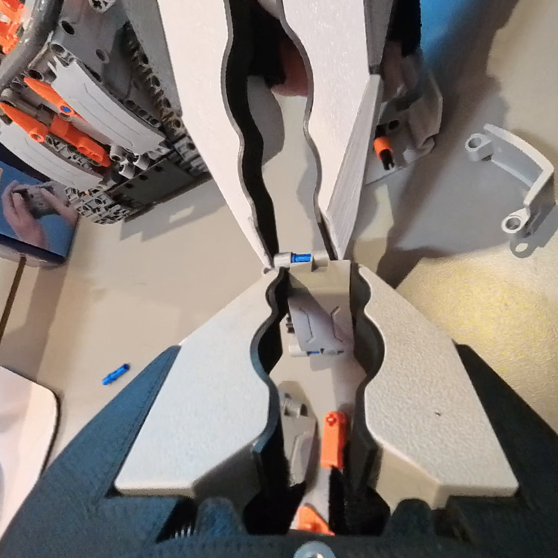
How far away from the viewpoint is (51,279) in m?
0.391

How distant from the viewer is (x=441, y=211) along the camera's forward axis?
161 mm

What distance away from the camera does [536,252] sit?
13.2 centimetres

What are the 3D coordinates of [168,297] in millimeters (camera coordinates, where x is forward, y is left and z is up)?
(265, 74, -14)

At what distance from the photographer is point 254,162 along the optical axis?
147mm

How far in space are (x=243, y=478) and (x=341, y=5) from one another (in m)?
0.128

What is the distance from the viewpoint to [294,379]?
0.591 feet

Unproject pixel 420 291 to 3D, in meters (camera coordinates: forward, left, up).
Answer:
(0.155, -0.062, -0.006)

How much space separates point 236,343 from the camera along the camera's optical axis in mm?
95

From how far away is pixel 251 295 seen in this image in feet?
0.378

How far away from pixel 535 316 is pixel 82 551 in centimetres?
14.3

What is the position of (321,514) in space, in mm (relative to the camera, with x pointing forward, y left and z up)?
(149, -18, -100)

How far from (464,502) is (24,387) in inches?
15.24

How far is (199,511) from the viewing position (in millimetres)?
58

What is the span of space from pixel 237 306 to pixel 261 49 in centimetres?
10.4

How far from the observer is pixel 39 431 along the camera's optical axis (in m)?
0.304
